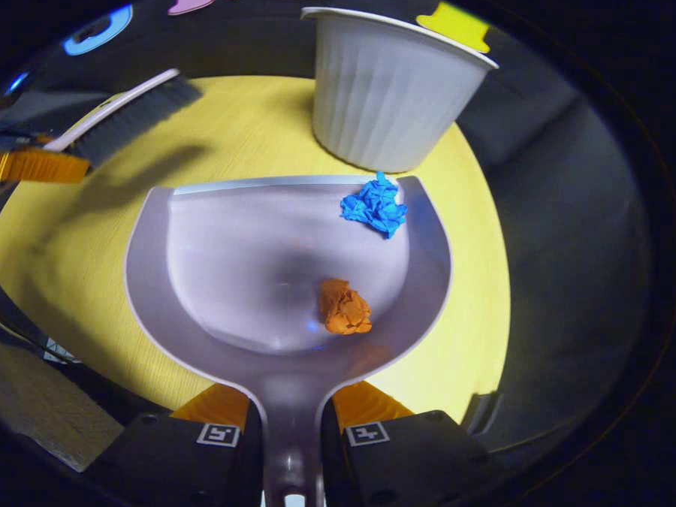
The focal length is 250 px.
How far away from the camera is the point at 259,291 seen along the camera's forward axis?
0.552 feet

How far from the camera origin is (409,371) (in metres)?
0.200

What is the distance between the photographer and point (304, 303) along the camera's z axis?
17.0 cm

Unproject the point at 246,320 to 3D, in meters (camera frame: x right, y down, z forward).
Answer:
(-0.064, 0.055, 0.157)

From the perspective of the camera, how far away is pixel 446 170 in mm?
330

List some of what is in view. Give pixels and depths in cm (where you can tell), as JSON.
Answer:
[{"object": "bin", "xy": [389, 98]}, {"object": "dustpan", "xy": [258, 248], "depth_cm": 17.9}, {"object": "bench", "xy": [47, 240]}]

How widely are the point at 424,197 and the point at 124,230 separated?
322 mm

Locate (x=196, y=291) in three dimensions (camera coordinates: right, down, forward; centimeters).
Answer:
(-10.6, 3.2, 15.7)

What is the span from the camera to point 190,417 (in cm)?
6.3

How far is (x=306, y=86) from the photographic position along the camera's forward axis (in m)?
0.391

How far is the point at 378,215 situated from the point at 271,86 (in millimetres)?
440

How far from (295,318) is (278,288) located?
0.093 ft

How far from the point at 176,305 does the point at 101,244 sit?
0.625ft

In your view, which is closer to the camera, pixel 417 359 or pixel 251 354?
pixel 251 354

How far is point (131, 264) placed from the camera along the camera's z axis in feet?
0.372

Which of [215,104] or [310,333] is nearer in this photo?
[310,333]

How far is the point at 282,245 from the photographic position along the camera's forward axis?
0.182m

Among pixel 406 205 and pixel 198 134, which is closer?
pixel 406 205
